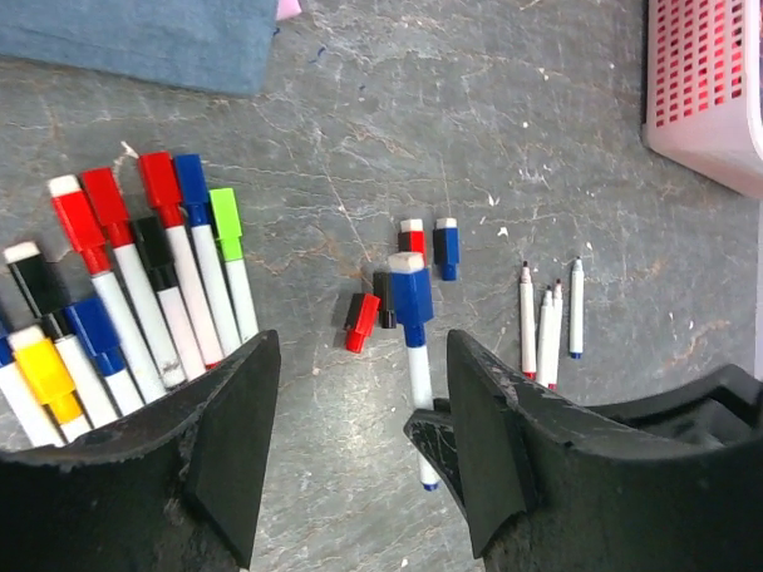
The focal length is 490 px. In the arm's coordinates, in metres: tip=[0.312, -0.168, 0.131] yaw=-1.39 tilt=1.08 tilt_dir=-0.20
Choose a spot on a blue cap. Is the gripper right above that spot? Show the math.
Blue cap: at (87, 315)
Going straight down, the gripper lands at: (231, 332)
Error right in the image ≈ -0.065 m
Error up in the image ≈ 0.009 m
Image right, in the arm's axes = (cos(yaw), sin(yaw)) = (cos(-1.39), sin(-1.39)) = (0.180, -0.984)
Image up, in the arm's axes = (-sin(yaw), cos(yaw)) = (0.984, 0.180)
Move = error right × image right + error up × image up = -0.065 × (0.180, -0.984) + 0.009 × (0.984, 0.180) = (-0.003, 0.066) m
New position = tip + move = (0.312, -0.168) + (-0.003, 0.066) = (0.309, -0.102) m
Length of the move = √((-0.003)² + 0.066²) = 0.066 m
Lined up (within 0.02 m)? 0.066 ≥ 0.02, so no
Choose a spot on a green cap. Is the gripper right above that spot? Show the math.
Green cap: at (224, 197)
Going straight down, the gripper lands at: (231, 332)
Error right in the image ≈ -0.010 m
Error up in the image ≈ 0.065 m
Image right, in the arm's axes = (cos(yaw), sin(yaw)) = (cos(-1.39), sin(-1.39)) = (0.180, -0.984)
Image up, in the arm's axes = (-sin(yaw), cos(yaw)) = (0.984, 0.180)
Move = error right × image right + error up × image up = -0.010 × (0.180, -0.984) + 0.065 × (0.984, 0.180) = (0.062, 0.022) m
New position = tip + move = (0.312, -0.168) + (0.062, 0.022) = (0.374, -0.146) m
Length of the move = √(0.062² + 0.022²) = 0.066 m
Lined up (within 0.02 m)? 0.066 ≥ 0.02, so no
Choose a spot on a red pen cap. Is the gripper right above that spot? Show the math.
Red pen cap: at (69, 202)
Going straight down, the gripper lands at: (231, 332)
Error right in the image ≈ -0.073 m
Error up in the image ≈ 0.054 m
Image right, in the arm's axes = (cos(yaw), sin(yaw)) = (cos(-1.39), sin(-1.39)) = (0.180, -0.984)
Image up, in the arm's axes = (-sin(yaw), cos(yaw)) = (0.984, 0.180)
Move = error right × image right + error up × image up = -0.073 × (0.180, -0.984) + 0.054 × (0.984, 0.180) = (0.040, 0.082) m
New position = tip + move = (0.312, -0.168) + (0.040, 0.082) = (0.352, -0.086) m
Length of the move = √(0.040² + 0.082²) = 0.091 m
Lined up (within 0.02 m)? 0.091 ≥ 0.02, so no
